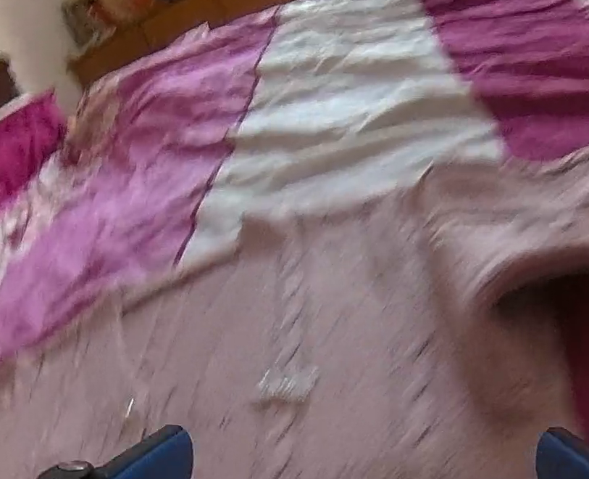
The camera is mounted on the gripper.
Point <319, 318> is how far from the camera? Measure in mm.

299 millimetres.

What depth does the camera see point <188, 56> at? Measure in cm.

117.6 centimetres.

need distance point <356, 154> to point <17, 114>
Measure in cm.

124.6 centimetres.

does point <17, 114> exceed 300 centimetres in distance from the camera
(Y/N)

N.

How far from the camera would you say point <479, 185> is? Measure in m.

0.302 metres.

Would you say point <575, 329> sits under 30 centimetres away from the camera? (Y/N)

Y.

